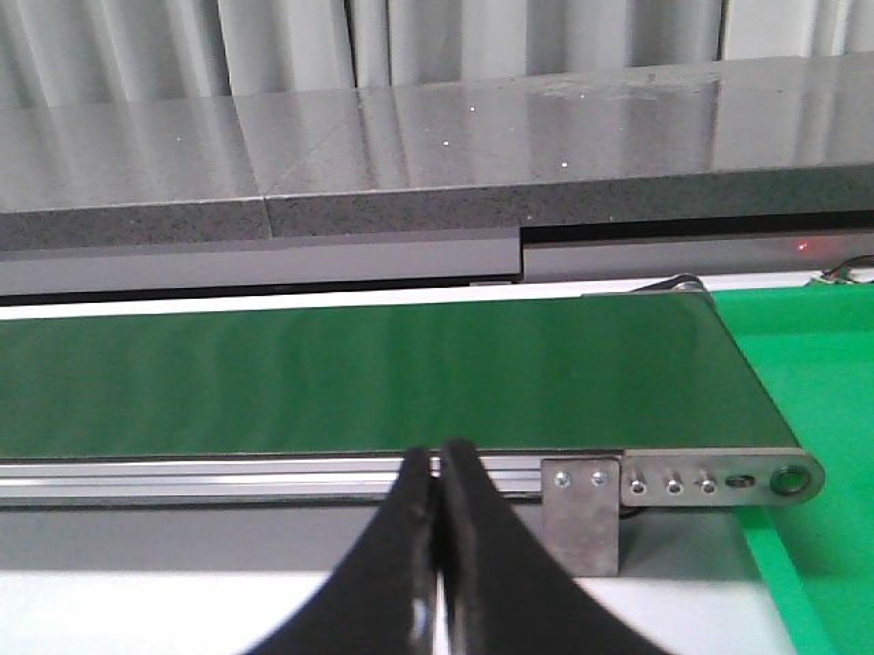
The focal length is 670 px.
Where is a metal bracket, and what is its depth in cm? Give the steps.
Location: (589, 513)
Opposite edges: (544, 517), (619, 517)
Size in pixels = 619 - 544 = 75 px
True size ≈ 3.0 cm
Depth = focal length · true size / size in pixels = 670 · 3.0 / 75 = 26.8 cm
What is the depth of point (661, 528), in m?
0.308
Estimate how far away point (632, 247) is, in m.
0.524
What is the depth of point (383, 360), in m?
0.345
